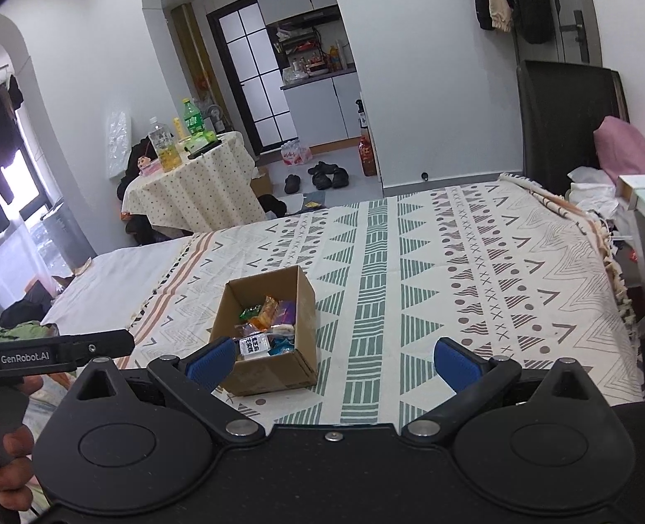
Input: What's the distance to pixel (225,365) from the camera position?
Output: 11.8 cm.
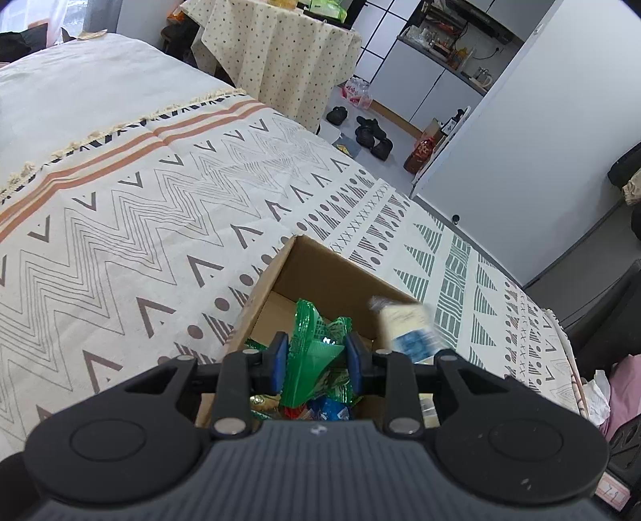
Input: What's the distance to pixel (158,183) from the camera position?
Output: 37.1 cm.
